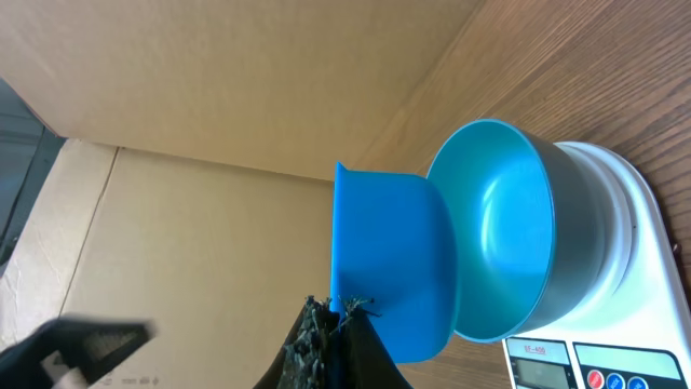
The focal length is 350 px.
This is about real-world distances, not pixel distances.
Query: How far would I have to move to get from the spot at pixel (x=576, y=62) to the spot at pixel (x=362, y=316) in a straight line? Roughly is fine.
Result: Around 13 inches.
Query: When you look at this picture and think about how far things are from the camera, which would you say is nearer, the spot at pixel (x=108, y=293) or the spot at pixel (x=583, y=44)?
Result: The spot at pixel (x=583, y=44).
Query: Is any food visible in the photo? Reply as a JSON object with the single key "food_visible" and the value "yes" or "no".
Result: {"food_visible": "no"}
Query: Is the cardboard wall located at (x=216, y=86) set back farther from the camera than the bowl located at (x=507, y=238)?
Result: Yes.
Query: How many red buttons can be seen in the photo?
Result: There is one red button.
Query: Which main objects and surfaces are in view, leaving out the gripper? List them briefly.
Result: blue scoop, bowl, digital scale, cardboard, wooden tabletop
